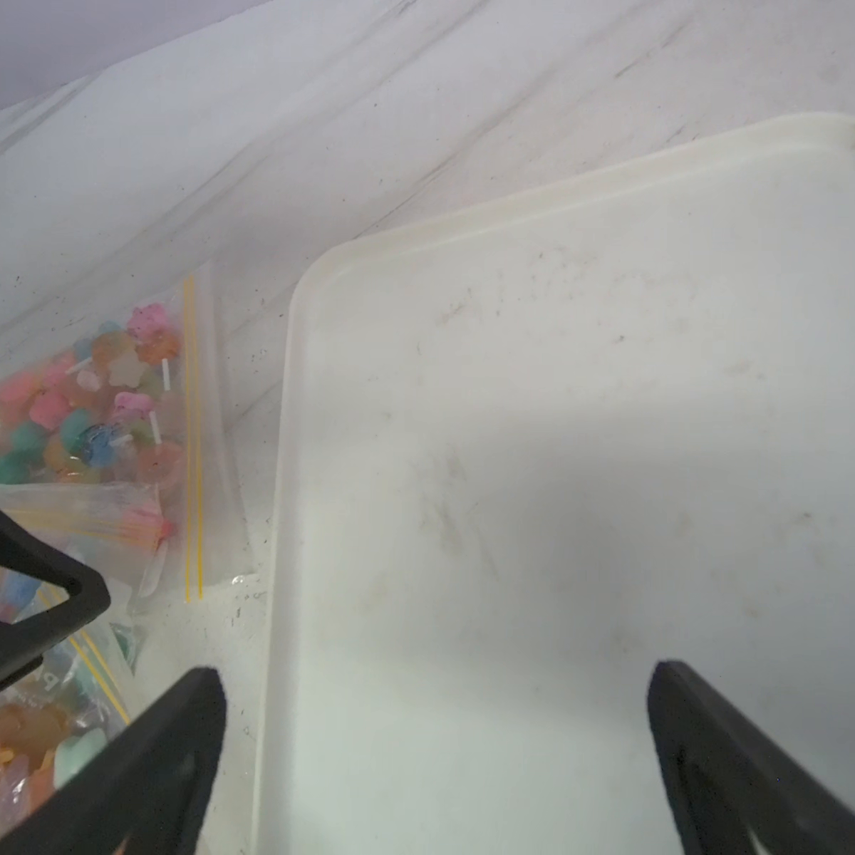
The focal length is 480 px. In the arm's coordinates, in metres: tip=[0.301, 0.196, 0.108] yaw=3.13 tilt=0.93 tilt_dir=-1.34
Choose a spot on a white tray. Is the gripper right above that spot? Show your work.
White tray: at (569, 444)
Where the gripper would land: (509, 674)
Offset right in the image ~ 0.030 m
Offset up in the image ~ 0.079 m
Image right, in the arm's axes = (cos(yaw), sin(yaw)) = (cos(3.13), sin(3.13)) = (-1.000, 0.012)
Image up, in the arm's axes = (-sin(yaw), cos(yaw)) = (-0.012, -1.000)
Move = offset right * image right + offset up * image up = 0.030 * (-1.000, 0.012) + 0.079 * (-0.012, -1.000) = (-0.031, -0.079) m
Target = tip + move = (0.301, 0.196) + (-0.031, -0.079) = (0.270, 0.117) m
Length of the move = sqrt((-0.031)**2 + (-0.079)**2) = 0.085 m
Lined up (within 0.02 m)? 0.085 >= 0.02, so no
